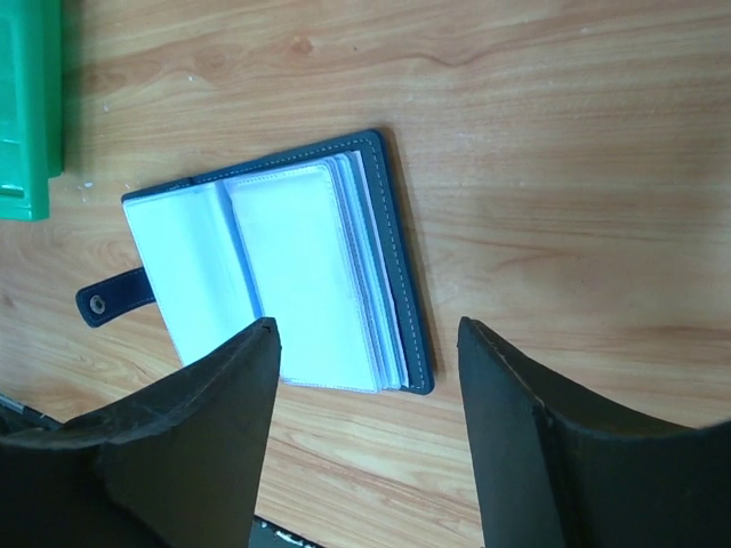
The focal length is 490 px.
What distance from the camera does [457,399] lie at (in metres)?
0.196

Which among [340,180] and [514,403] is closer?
[514,403]

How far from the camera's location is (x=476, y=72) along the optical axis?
15.0 centimetres

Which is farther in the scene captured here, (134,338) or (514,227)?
(134,338)

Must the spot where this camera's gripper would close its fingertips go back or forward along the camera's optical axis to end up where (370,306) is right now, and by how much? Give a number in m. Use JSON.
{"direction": "forward", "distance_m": 0.040}

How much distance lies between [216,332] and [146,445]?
0.186 metres

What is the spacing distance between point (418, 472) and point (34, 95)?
0.253 meters

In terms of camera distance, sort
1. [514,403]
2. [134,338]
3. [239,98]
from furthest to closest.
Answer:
[134,338] > [239,98] > [514,403]

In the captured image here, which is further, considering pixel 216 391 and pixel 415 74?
pixel 415 74

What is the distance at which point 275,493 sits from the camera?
11.42 inches

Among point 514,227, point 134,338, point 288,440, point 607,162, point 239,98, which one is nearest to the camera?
point 607,162

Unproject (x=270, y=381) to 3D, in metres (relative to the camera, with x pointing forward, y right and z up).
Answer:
(0.134, -0.026, -0.029)

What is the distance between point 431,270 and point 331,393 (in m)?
0.088

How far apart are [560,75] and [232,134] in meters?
0.135

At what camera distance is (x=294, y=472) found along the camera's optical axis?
0.272 m

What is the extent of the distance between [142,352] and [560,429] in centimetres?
30.4

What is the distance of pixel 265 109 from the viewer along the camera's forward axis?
0.198 meters

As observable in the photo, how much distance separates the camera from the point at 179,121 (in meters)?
0.226

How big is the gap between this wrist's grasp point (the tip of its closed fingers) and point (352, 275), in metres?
0.042

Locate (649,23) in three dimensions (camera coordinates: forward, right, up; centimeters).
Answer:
(12.4, 7.3, 6.4)

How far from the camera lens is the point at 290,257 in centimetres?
20.2

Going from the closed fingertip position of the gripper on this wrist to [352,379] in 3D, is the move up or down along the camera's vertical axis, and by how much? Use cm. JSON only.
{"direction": "down", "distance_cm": 2.7}

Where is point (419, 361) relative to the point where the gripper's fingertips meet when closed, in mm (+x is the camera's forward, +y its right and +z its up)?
(41, 26, -17)

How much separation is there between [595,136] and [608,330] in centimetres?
6.1

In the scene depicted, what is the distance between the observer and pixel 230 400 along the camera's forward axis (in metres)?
0.097

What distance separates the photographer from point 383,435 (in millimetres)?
226

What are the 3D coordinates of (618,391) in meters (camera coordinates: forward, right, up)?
(0.160, 0.083, -0.039)
